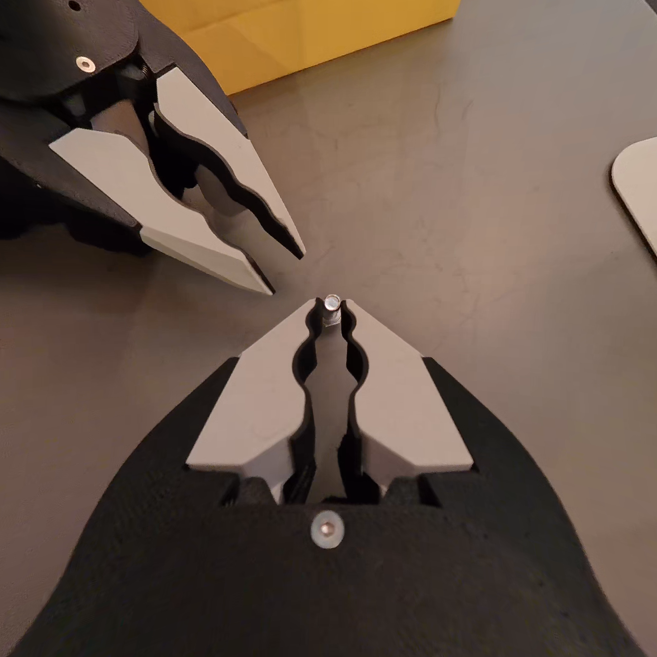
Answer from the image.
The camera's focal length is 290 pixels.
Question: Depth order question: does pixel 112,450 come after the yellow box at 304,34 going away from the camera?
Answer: no

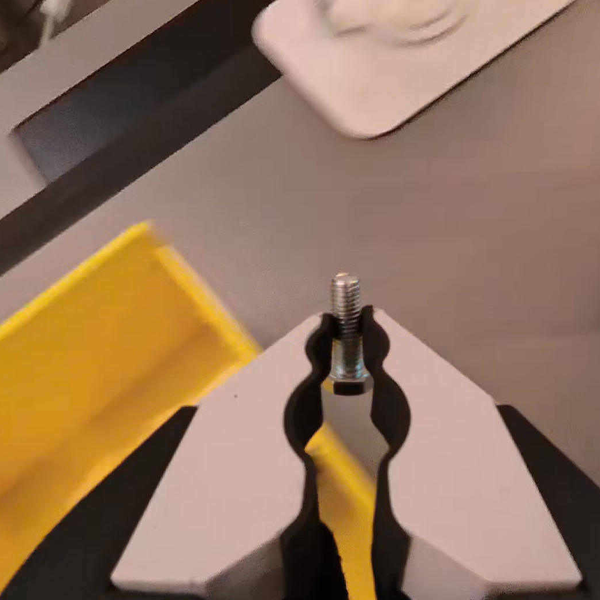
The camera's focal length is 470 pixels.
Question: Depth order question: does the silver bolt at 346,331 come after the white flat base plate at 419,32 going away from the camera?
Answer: no

